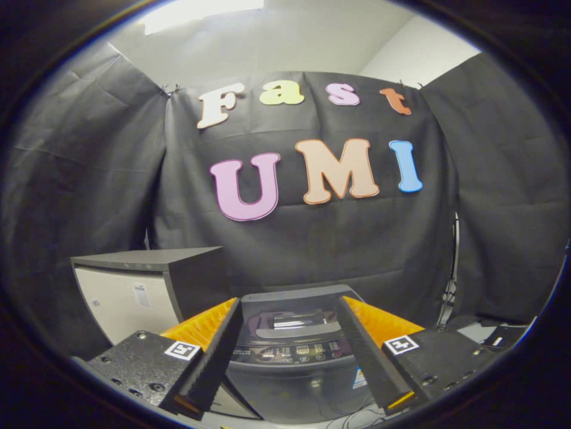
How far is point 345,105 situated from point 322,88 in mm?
177

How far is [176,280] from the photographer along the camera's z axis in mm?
287

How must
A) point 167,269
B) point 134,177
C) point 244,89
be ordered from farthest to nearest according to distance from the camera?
point 244,89
point 134,177
point 167,269

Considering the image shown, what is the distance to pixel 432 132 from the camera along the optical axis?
30.71 inches

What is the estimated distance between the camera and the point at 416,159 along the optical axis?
2.509ft

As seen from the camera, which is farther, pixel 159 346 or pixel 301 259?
pixel 301 259

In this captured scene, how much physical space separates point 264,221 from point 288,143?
38.4 cm

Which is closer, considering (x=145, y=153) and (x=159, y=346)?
(x=159, y=346)

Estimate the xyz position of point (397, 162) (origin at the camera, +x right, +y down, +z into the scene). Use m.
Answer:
(0.512, -0.278, 0.763)

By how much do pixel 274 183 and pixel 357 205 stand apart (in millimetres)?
348

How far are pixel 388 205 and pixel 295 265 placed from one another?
0.486m

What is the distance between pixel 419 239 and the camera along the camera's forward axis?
28.87 inches

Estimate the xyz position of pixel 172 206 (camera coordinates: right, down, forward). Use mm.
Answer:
(-516, -47, 783)

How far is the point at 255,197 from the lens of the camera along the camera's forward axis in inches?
30.71

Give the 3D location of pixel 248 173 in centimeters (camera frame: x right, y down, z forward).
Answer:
(-15.2, -19.7, 78.4)

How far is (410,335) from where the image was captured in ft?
0.203

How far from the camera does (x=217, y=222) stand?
0.780 meters

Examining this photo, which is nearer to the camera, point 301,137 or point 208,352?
point 208,352

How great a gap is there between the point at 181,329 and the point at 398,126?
112.1 centimetres

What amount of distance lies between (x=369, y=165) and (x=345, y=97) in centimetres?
46.5

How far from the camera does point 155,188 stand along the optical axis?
0.779m

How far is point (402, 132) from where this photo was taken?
0.777 m

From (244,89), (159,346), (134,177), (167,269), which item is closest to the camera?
(159,346)
